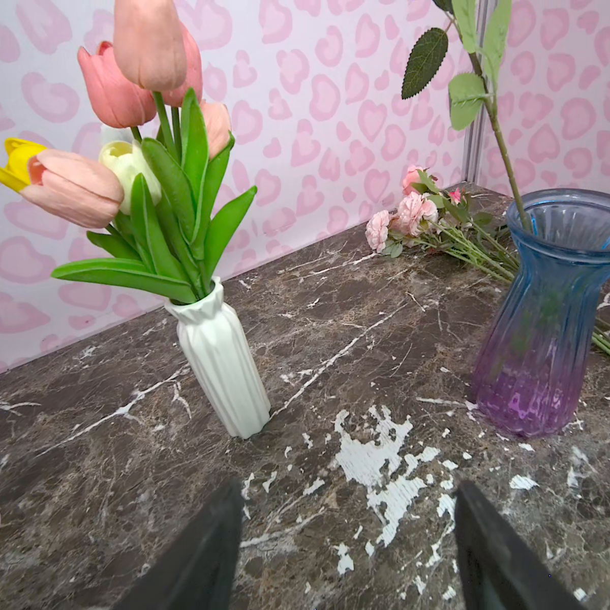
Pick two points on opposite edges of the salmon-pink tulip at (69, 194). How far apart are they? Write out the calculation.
Real size ≈ 3.2 cm
Edges: (60, 217), (85, 158)
Size in pixels = √((85 - 60)² + (217 - 158)²) = 64 px
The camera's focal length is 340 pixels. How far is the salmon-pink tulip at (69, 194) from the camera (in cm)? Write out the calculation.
Depth = focal length × real size / size in pixels = 340 × 3.2 / 64 = 17.0 cm
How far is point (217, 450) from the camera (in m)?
0.393
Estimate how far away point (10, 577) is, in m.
0.318
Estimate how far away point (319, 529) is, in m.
0.321
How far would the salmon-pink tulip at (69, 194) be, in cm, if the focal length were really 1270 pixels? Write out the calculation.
Depth = focal length × real size / size in pixels = 1270 × 3.2 / 64 = 63.5 cm
